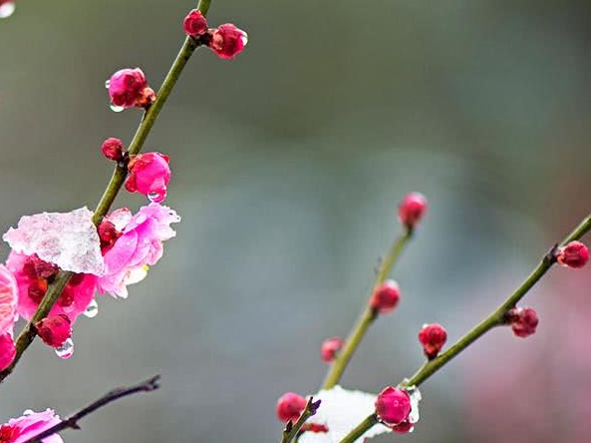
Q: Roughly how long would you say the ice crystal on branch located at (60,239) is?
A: 1.7 centimeters
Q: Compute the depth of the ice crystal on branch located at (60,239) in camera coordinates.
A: 21.7 centimeters
